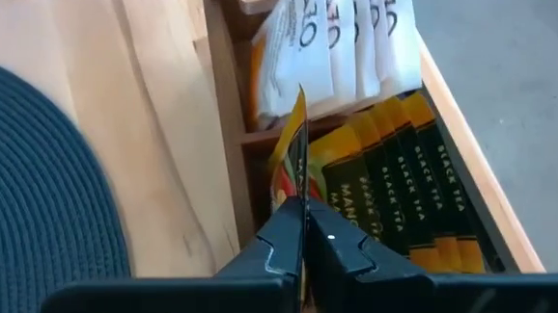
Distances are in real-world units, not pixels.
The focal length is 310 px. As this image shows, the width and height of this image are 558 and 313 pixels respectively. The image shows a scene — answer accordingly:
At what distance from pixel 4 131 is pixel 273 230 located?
22.0 cm

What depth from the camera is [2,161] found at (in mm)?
198

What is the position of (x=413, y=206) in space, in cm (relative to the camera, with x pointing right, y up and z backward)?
(4.9, -1.8, -11.3)

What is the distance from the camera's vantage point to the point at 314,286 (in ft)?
0.294

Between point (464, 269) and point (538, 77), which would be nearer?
point (464, 269)

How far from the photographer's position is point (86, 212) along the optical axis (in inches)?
7.39

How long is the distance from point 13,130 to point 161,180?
10.6 centimetres

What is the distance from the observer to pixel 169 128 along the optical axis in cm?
19.8

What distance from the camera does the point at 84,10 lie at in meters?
0.220

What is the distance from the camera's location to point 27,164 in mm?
197

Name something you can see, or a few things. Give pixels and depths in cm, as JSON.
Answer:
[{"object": "round black mat", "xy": [29, 182], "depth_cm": 19.5}]

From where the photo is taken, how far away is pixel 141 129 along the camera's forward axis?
0.653ft

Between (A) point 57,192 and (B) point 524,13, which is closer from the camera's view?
(A) point 57,192

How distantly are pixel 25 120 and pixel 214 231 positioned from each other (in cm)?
14.6

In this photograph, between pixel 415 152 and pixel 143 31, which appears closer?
pixel 415 152

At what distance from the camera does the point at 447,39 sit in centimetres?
106.9

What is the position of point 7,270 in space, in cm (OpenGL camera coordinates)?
(-16.2, -6.8, -18.3)

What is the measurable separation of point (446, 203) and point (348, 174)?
0.036 m
